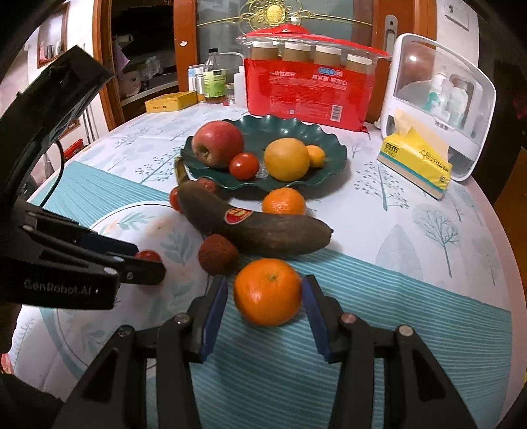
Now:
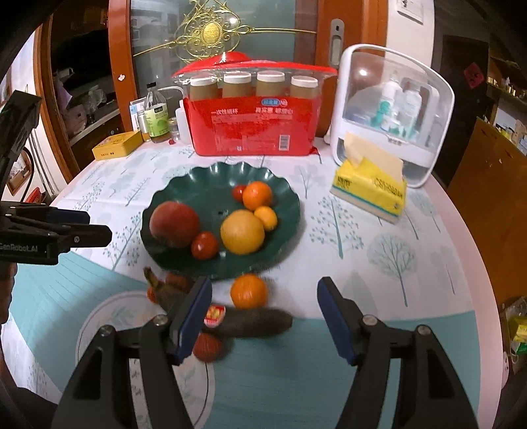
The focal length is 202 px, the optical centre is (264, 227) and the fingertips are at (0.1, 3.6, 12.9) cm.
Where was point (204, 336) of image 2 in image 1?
[219, 237]
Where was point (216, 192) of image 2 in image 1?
[264, 135]
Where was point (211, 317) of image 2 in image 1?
[234, 214]
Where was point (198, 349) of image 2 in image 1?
[206, 249]
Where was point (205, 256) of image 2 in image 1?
[242, 173]
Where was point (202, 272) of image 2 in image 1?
[236, 184]
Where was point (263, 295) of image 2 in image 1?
[299, 206]
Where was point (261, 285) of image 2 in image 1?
[299, 197]
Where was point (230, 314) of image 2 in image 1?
[257, 216]
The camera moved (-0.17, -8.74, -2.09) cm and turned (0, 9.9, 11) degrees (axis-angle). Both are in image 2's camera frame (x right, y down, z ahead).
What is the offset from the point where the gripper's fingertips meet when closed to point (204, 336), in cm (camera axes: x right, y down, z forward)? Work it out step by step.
In image 1: (219, 237)
Lens distortion: too large to triangulate
Estimated depth ≈ 16.5 cm
Right of the camera ≈ -5.7 cm
Down from the camera ≈ 10.3 cm
Offset = (right, down, depth) − fingertips = (-5.7, 10.3, 16.5) − (0.1, 3.6, 12.9) = (-5.8, 6.7, 3.6) cm
If I closed now, would that point be between the fingertips? no
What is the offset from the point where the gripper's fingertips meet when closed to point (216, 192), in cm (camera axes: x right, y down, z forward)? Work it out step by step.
In image 1: (264, 135)
Lens distortion: too large to triangulate
Estimated depth ≈ 33.8 cm
Right of the camera ≈ -8.3 cm
Down from the camera ≈ -5.9 cm
Offset = (right, down, depth) − fingertips = (-8.3, -5.9, 33.8) − (0.1, 3.6, 12.9) = (-8.4, -9.5, 20.9) cm
If I closed now, would that point be between the fingertips? no
